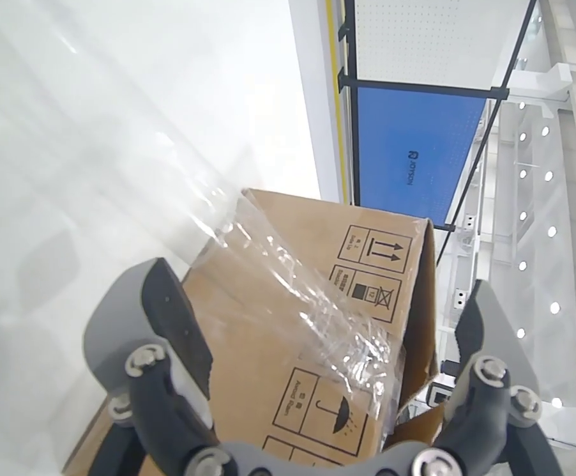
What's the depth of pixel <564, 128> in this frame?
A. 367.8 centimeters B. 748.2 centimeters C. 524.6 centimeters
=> C
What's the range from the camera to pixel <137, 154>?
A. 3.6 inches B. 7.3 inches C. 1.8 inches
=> B
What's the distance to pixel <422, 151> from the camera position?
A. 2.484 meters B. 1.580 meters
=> A
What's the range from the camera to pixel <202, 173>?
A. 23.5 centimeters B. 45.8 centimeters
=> A
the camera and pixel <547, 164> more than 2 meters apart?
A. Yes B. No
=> A
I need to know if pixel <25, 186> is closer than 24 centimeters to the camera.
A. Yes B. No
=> A
